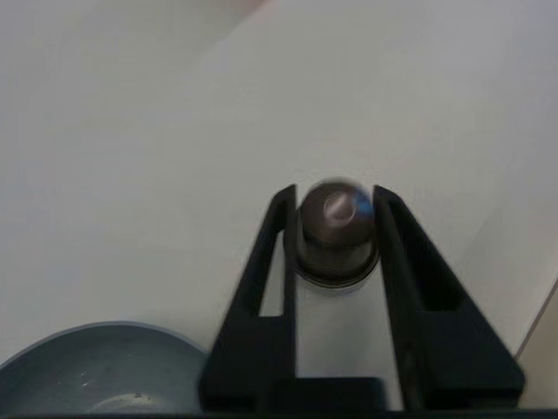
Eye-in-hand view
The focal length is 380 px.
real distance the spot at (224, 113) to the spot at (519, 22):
6.0 inches
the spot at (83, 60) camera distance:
7.0 inches
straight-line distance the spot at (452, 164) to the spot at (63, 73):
6.9 inches
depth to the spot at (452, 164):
6.0 inches
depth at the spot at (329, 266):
4.5 inches
